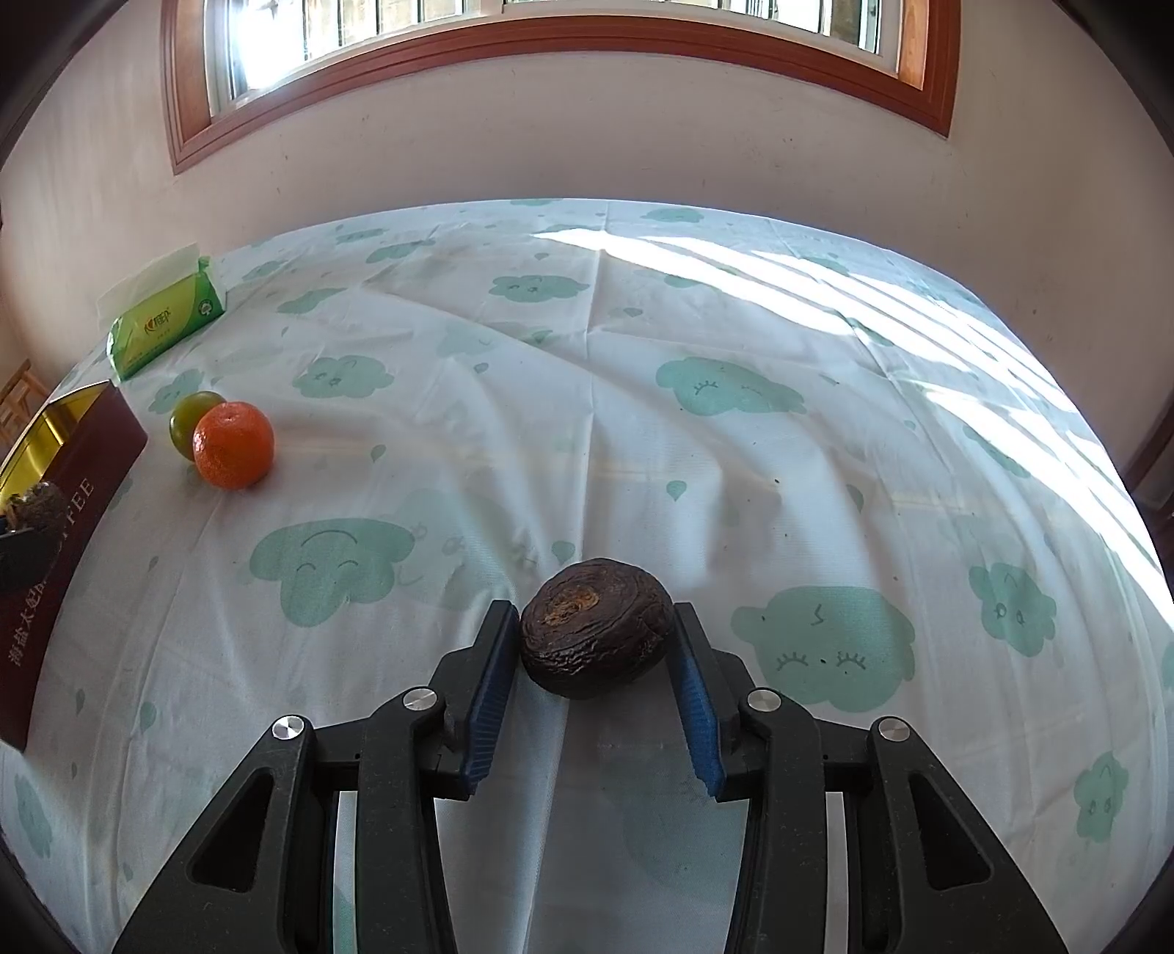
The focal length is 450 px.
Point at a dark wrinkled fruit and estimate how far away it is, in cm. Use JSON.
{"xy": [596, 624], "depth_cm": 9.9}
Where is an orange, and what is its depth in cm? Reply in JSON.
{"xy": [234, 435], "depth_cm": 14.3}
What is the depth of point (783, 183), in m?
0.542
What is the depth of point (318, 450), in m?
0.174
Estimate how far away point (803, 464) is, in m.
0.166
